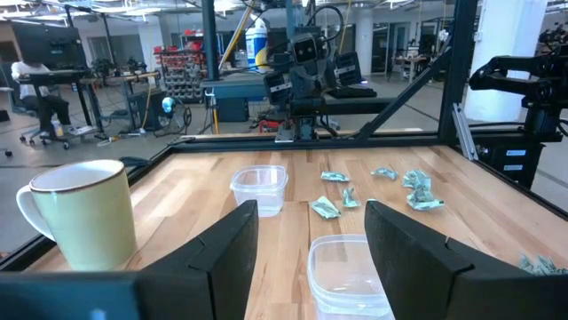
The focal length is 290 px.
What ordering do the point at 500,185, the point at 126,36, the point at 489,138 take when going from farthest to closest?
the point at 126,36, the point at 489,138, the point at 500,185

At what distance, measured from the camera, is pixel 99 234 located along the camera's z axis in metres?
0.30

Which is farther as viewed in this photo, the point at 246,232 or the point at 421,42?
the point at 421,42

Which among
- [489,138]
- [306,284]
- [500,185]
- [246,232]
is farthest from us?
[489,138]

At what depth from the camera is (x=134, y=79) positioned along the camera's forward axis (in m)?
2.99

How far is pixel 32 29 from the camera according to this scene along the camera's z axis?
261.3 centimetres

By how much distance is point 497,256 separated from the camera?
11.29 inches

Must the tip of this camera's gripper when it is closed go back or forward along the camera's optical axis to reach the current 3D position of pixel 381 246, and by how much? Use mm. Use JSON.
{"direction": "back", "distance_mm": 19}

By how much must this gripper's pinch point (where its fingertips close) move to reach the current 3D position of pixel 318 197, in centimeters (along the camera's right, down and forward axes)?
(3.4, 3.0, 29.2)

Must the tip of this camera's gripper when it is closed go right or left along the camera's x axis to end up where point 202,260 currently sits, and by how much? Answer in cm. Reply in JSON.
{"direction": "left", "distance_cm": 2.8}

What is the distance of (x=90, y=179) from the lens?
1.031 ft

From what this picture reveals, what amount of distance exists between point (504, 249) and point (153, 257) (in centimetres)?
37.3

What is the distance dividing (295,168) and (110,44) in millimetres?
3604

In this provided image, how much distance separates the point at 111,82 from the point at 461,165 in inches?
135.46

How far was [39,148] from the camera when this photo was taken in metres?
2.78

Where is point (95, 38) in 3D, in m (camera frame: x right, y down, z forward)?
(-2.146, -1.391, 3.190)

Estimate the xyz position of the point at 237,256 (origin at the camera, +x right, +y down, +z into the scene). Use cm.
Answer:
(-1.3, 2.5, 7.6)

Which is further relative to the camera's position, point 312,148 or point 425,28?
point 425,28

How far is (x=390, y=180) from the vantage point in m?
0.43

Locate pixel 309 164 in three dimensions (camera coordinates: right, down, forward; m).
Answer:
(0.039, 0.002, 0.495)

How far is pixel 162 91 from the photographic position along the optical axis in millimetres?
3004

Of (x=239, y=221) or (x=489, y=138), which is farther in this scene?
(x=489, y=138)

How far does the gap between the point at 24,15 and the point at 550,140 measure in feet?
13.83

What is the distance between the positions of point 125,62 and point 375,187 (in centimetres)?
368.4

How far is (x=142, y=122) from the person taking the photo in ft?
9.99

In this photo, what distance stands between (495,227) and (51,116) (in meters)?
3.82

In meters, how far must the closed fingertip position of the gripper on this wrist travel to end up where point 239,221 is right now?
0.04
